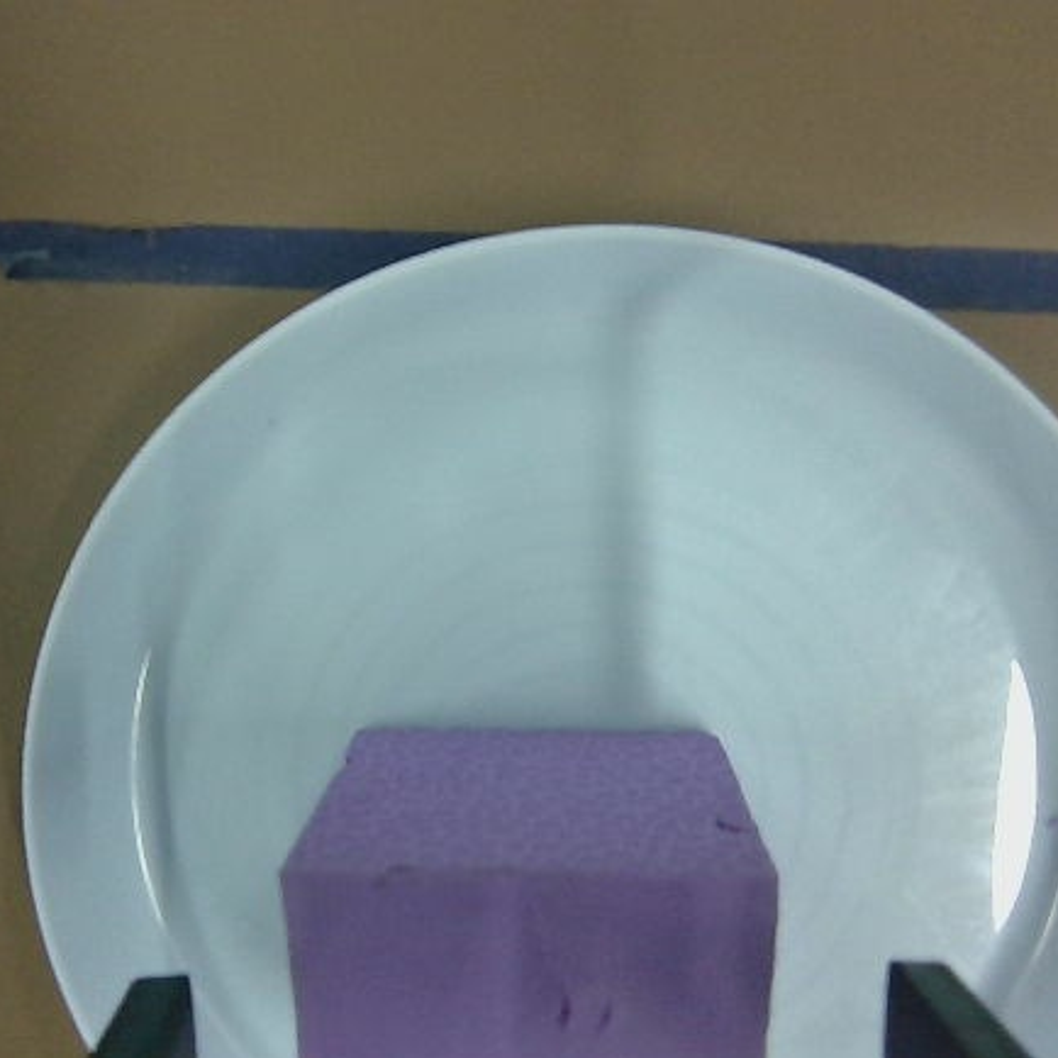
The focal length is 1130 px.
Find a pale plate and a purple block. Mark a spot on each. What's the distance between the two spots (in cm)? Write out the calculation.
Pale plate: pixel (639, 488), depth ≈ 19.2 cm
Purple block: pixel (530, 949), depth ≈ 14.1 cm
Difference across the image ≈ 6.6 cm
Depth difference = 19.2 - 14.1 = 5.1 cm
Distance = √(difference across the image² + depth difference²) = √(6.6² + 5.1²) = 8.3 cm
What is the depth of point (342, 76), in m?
0.190
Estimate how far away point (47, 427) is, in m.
0.202
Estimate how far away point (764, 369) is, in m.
0.187
